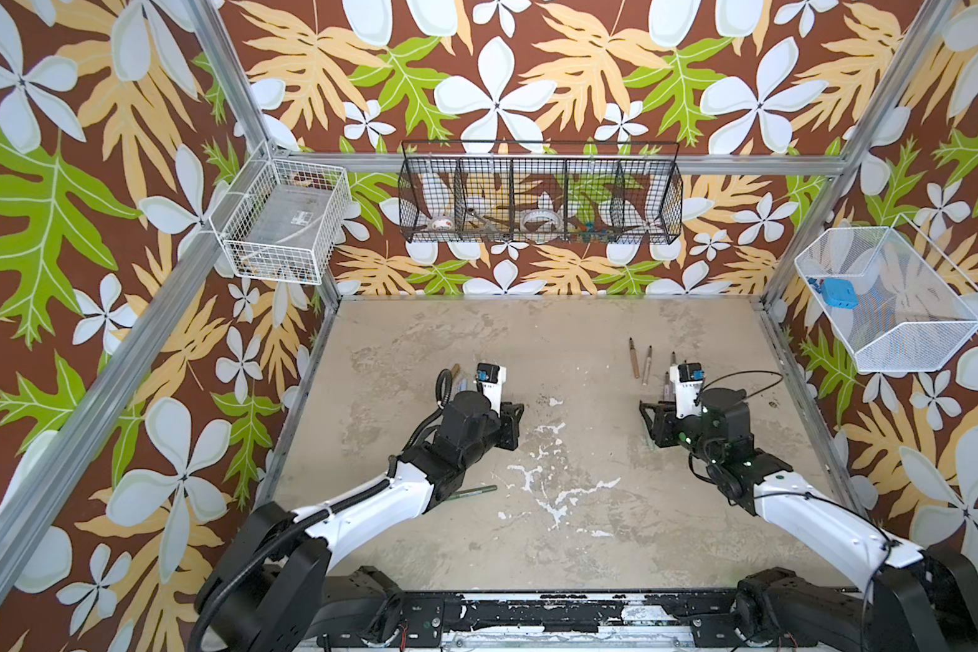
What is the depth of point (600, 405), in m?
1.016
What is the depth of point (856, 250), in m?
0.950
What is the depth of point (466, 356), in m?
1.115
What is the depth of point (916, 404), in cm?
78.7
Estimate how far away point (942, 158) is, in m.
0.742
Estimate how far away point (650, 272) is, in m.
1.197
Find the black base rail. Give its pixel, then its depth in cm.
(697, 622), 75.2 cm
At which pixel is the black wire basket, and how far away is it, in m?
(461, 192), 0.979 m
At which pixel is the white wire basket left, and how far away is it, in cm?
(282, 220), 86.9 cm
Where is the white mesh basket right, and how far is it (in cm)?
(913, 307), 79.3 cm
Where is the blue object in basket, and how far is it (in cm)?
(837, 292), 87.2 cm
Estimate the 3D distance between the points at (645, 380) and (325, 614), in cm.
76.5
